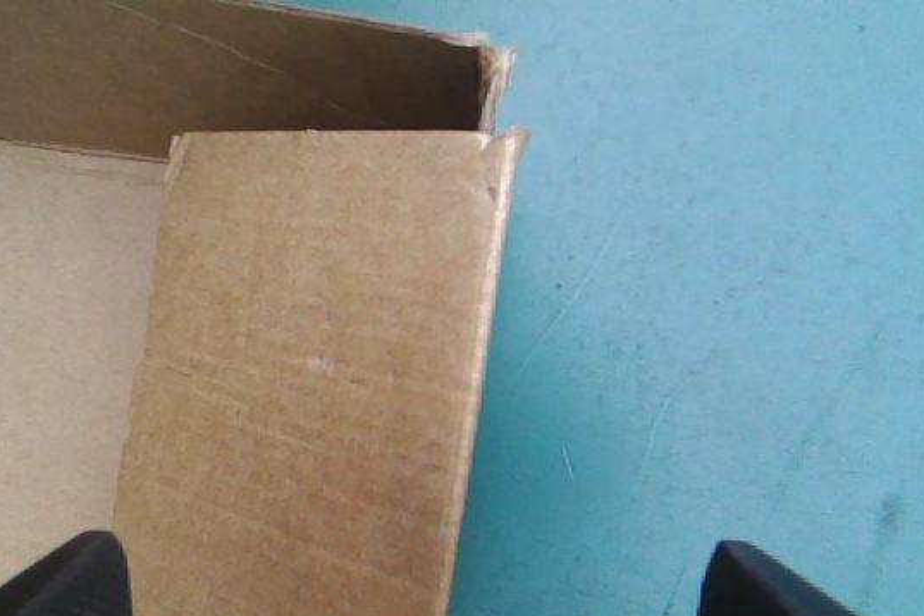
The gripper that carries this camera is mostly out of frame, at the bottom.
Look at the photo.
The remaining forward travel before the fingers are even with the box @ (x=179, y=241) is 9 cm.
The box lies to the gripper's left.
